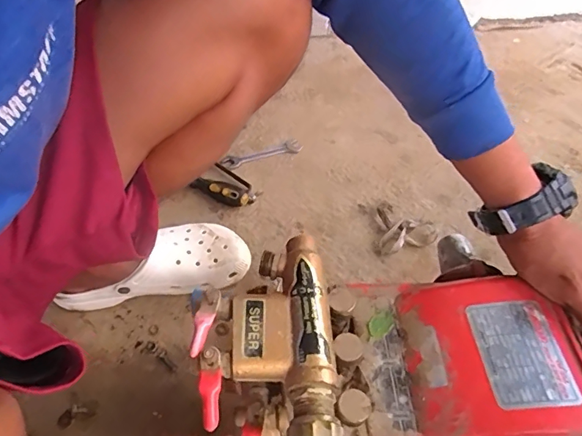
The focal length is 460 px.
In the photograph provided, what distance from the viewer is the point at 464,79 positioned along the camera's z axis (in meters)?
0.355

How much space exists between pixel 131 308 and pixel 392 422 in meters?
0.426

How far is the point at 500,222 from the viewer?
386 millimetres

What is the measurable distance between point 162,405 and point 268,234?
291 mm

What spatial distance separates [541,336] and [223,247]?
1.351ft

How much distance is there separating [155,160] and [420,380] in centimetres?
28.4

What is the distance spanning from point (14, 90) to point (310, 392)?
0.775 ft

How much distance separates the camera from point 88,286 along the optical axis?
600 mm

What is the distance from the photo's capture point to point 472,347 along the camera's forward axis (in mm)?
357

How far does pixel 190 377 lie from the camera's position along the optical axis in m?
0.584

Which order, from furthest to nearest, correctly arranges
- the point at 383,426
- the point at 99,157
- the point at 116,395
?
the point at 116,395 → the point at 99,157 → the point at 383,426

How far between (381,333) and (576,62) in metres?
1.048

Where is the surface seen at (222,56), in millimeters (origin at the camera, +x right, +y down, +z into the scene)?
(-51, -119, 334)

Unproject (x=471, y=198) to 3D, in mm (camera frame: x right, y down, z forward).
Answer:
(302, -33, 794)

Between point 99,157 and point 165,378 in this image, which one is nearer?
point 99,157

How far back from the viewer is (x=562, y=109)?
0.991 m

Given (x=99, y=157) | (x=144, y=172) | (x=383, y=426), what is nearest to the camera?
(x=383, y=426)

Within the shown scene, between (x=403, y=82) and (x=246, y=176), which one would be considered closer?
(x=403, y=82)

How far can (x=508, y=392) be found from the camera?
1.085ft

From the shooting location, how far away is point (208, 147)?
40.0cm

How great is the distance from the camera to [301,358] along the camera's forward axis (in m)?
0.289

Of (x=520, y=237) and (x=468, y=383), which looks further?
(x=520, y=237)

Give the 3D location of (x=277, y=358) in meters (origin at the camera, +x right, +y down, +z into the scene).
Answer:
(-0.009, 0.089, 0.292)
